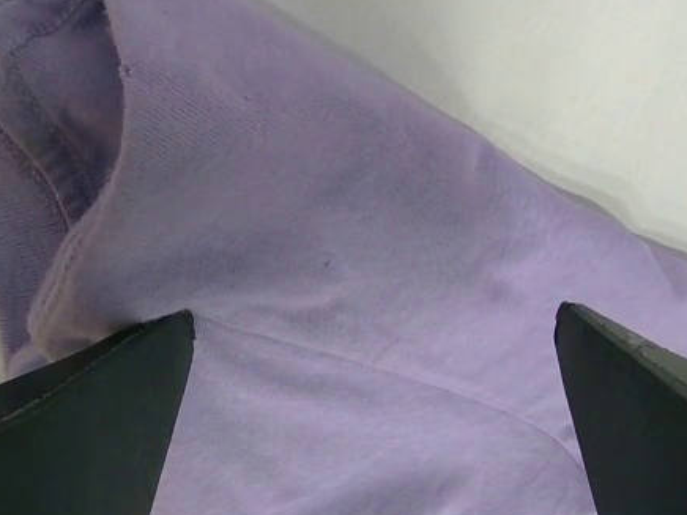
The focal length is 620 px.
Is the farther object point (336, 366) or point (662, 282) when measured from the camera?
point (662, 282)

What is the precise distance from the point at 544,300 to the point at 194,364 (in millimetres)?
109

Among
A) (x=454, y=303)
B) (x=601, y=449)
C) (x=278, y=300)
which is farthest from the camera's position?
(x=454, y=303)

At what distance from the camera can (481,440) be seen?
0.215 meters

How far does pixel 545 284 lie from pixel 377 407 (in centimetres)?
6.5

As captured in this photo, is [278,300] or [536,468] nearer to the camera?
[278,300]

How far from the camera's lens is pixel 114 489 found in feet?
0.360

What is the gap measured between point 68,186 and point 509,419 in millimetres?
163

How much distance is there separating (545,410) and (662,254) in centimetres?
6.9

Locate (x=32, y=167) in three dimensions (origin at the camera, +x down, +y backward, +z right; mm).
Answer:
(-18, -124, -61)

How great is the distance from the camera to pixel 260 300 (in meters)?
0.151

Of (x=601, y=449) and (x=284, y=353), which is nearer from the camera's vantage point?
(x=601, y=449)

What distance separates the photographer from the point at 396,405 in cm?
19.0

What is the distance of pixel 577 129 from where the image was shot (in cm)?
17.4

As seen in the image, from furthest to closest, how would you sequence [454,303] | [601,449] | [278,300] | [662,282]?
[662,282] > [454,303] > [278,300] > [601,449]

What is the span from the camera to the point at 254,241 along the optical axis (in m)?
0.143

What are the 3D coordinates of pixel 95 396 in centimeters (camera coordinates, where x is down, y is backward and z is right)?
(2.2, -10.2, -4.0)

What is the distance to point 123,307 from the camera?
0.133 m

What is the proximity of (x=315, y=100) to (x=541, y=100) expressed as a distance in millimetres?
68

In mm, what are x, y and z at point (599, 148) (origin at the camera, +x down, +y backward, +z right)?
(-33, -180, 77)

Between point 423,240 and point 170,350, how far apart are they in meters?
0.069

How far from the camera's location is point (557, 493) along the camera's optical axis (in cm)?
23.7

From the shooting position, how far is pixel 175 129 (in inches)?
4.75
